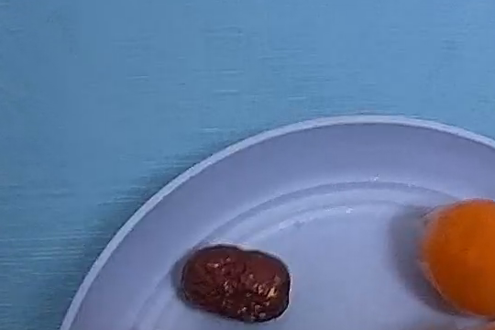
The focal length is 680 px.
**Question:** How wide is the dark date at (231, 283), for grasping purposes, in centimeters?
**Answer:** Around 2.1 centimetres.

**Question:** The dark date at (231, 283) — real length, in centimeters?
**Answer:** Around 3.3 centimetres.

